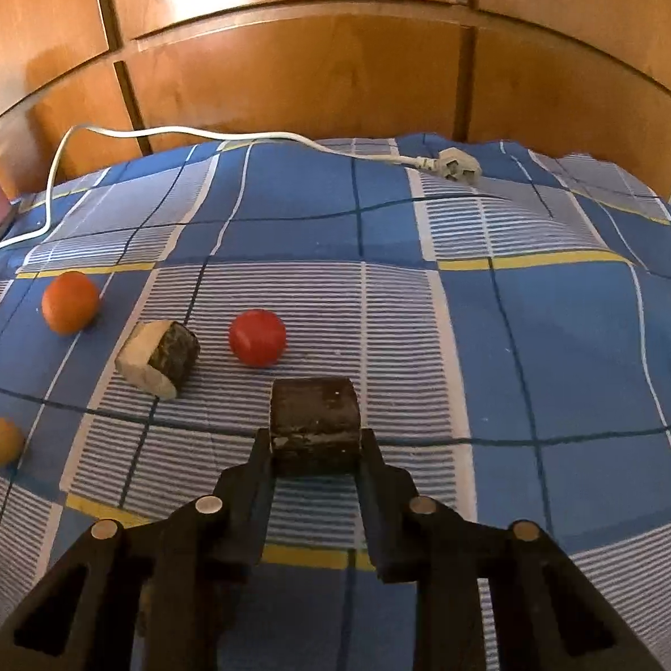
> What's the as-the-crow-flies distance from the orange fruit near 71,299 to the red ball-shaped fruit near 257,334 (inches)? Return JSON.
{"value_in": 4.6}
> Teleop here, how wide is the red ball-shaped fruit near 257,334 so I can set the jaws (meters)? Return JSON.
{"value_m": 0.024}
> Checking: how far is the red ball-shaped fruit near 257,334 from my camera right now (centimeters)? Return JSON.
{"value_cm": 14.3}
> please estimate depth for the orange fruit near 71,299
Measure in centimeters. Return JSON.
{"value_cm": 16.2}
